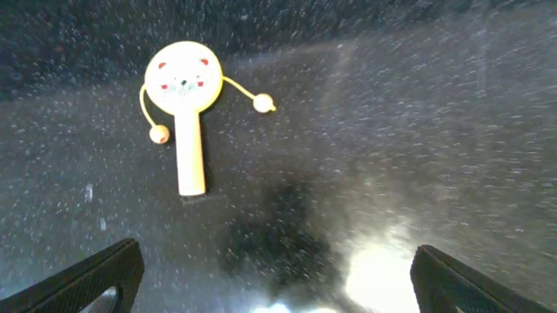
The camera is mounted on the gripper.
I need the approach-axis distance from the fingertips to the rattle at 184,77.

about 12.4 cm

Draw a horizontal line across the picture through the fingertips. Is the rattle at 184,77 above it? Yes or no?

yes

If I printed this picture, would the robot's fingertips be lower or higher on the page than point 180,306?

higher

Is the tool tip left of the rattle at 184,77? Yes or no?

no

